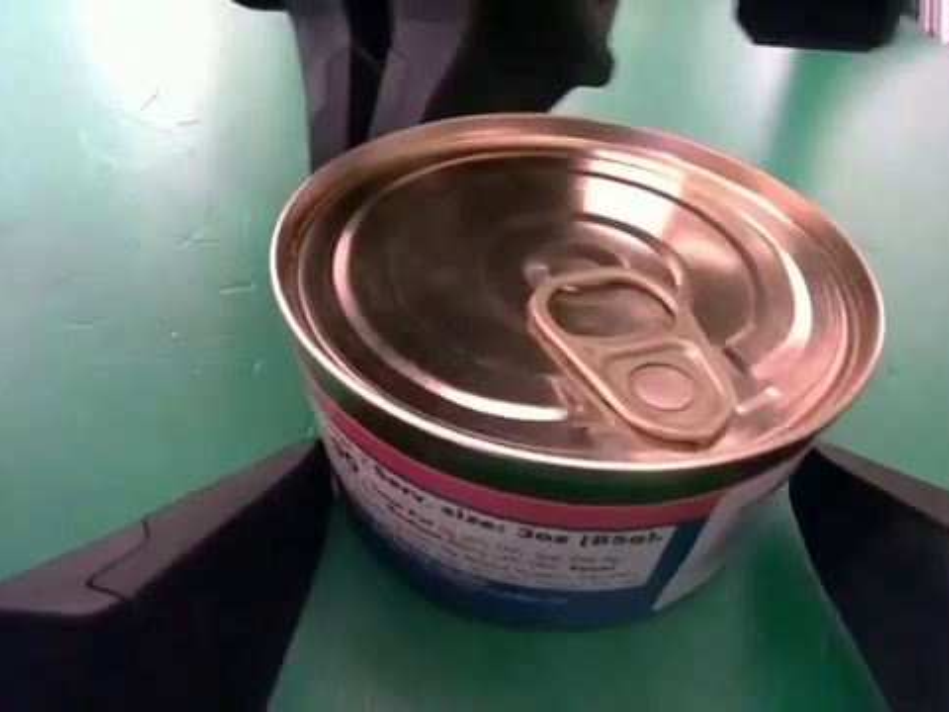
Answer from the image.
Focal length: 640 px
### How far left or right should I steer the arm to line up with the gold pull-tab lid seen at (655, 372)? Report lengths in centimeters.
0.9 centimetres right.

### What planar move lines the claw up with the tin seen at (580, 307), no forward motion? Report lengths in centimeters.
0.0 centimetres right, 3.1 centimetres up.

